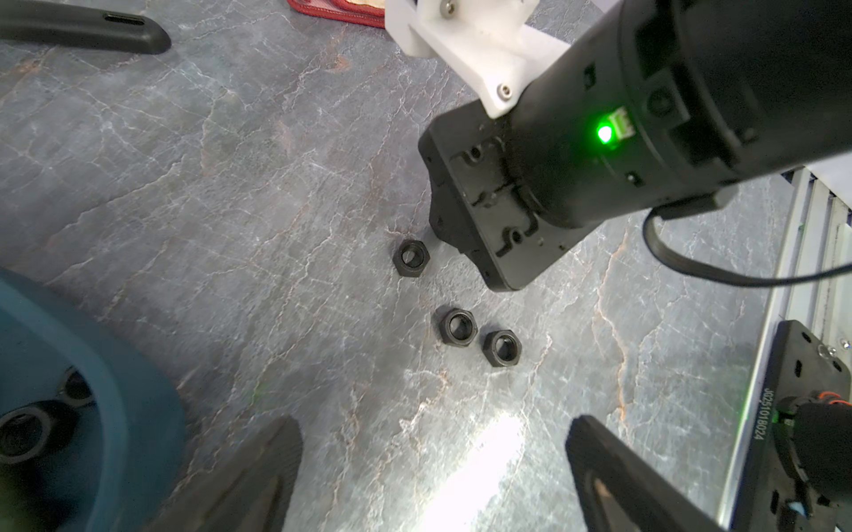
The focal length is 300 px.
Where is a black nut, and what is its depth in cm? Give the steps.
Pixel: (501, 348)
Edges: (483, 350), (521, 346)
Apparent size = sqrt((521 - 483)^2 + (350 - 346)^2) = 38 px
Real size: about 2.5 cm
Distance = focal length * real size / apparent size = 300 * 2.5 / 38 = 19.7 cm
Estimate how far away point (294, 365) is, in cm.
16.6
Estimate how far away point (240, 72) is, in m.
0.211
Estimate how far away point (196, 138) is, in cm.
18.9
